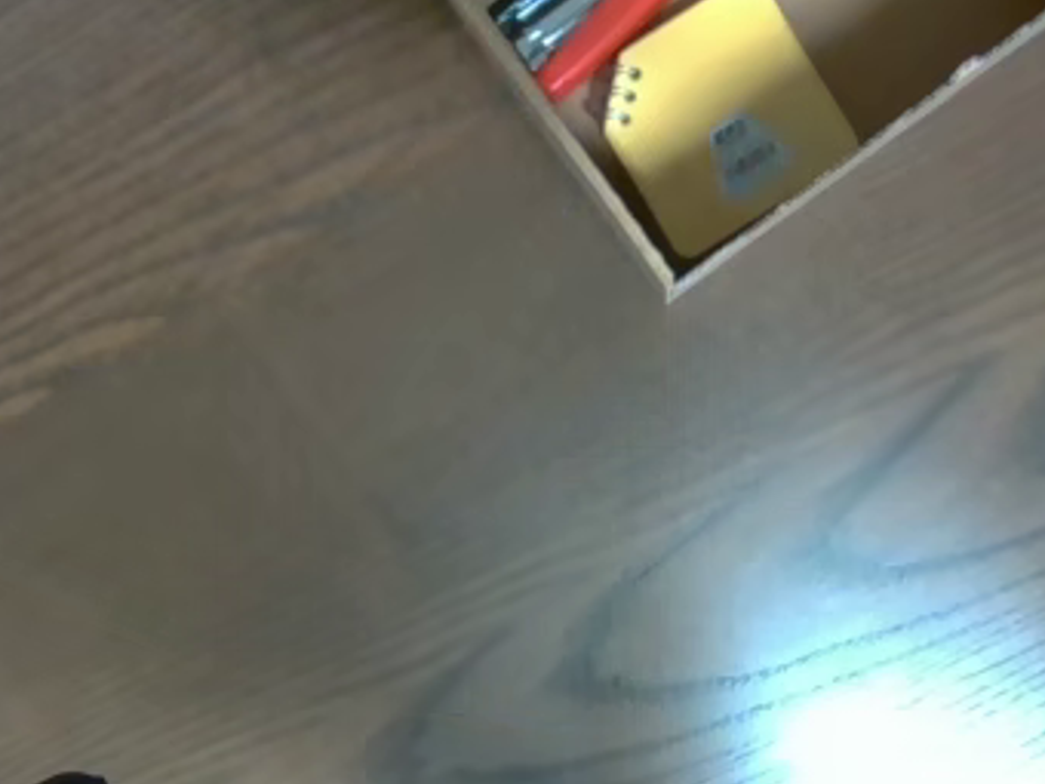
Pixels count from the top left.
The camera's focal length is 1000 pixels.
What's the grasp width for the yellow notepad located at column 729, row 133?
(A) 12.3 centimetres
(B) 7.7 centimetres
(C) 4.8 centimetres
(B)
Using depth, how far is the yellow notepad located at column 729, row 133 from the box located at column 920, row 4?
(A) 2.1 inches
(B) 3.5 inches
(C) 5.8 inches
(B)
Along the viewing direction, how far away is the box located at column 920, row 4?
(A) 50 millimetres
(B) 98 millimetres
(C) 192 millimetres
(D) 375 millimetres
(D)
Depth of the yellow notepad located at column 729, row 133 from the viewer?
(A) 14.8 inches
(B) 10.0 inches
(A)
